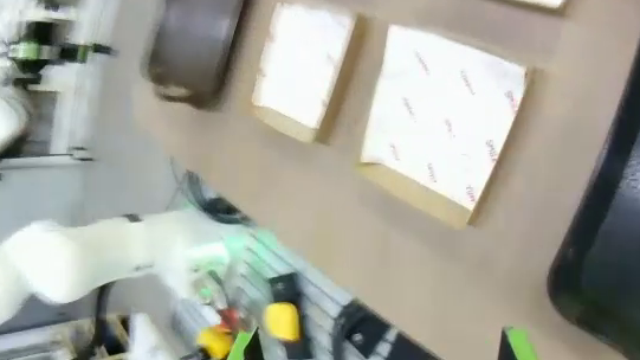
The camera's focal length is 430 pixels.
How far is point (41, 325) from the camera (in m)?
2.945
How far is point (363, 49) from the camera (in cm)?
42.1
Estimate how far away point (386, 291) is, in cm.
42.5
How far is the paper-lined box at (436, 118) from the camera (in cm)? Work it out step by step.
True span ~ 15.1 cm
Edges: (406, 200), (463, 45)
Span in pixels = sqrt((463 - 406)**2 + (200 - 45)**2) = 165 px
Distance from the camera = focal length * true span / span in pixels = 430 * 15.1 / 165 = 39.4 cm
